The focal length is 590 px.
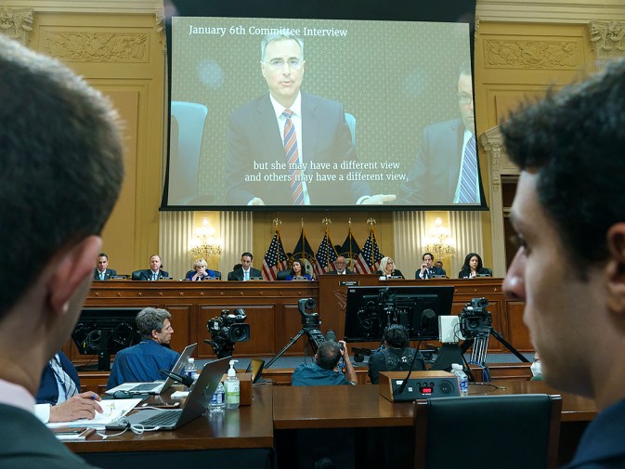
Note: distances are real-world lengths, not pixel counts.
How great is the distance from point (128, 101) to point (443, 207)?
22.5 ft

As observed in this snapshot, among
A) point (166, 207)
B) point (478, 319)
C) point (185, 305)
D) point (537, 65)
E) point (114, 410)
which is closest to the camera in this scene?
point (114, 410)

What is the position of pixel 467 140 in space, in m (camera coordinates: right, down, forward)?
(3.16, -1.91, 11.96)

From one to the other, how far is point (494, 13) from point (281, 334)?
29.3 feet

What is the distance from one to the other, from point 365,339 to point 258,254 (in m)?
6.93

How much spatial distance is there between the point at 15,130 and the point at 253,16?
11.9 m

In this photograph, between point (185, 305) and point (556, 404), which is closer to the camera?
point (556, 404)

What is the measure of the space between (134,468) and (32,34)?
12.5 meters

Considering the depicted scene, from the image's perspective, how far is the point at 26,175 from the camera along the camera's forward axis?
57 cm

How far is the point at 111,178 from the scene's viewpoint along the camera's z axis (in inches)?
26.0

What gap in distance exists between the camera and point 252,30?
456 inches

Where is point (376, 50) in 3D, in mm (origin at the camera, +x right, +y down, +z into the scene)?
(1289, -3701, 11817)

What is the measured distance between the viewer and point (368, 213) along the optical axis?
40.5 ft

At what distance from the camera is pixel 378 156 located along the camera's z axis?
11.7 m

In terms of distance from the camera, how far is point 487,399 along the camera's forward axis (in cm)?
241

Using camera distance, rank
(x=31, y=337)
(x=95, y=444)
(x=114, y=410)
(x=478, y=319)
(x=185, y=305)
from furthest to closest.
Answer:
(x=185, y=305) → (x=478, y=319) → (x=114, y=410) → (x=95, y=444) → (x=31, y=337)

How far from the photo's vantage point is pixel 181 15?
11459 mm

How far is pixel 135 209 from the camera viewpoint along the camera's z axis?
1206cm

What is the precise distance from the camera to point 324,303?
28.4ft

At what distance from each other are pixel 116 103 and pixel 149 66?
113 cm

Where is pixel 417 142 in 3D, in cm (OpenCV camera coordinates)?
(211, -185, 1182)

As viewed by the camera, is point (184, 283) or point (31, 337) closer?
point (31, 337)

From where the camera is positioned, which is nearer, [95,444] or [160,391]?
[95,444]
